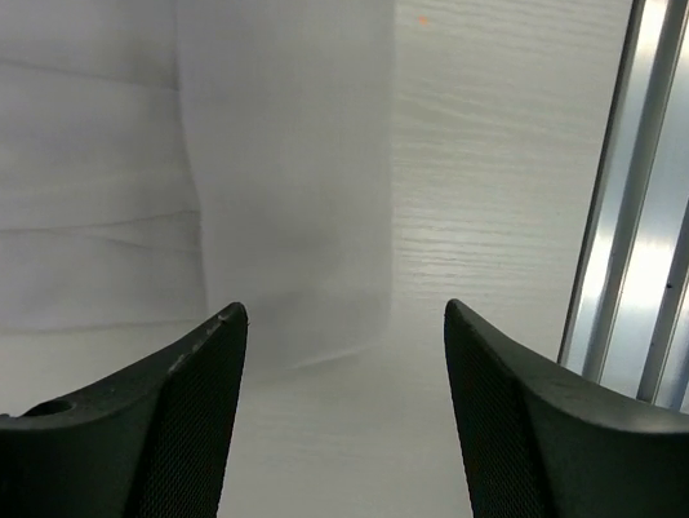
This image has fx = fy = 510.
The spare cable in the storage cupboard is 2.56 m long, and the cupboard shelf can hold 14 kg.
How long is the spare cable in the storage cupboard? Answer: The spare cable is 2.56 m long.
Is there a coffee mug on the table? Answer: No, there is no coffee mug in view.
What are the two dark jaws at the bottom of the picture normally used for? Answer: They are gripper fingers, used for grasping and holding objects.
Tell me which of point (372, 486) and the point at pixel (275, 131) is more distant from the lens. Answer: Point (372, 486).
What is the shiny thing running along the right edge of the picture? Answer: It is a silver metal rail or profile with long grooves.
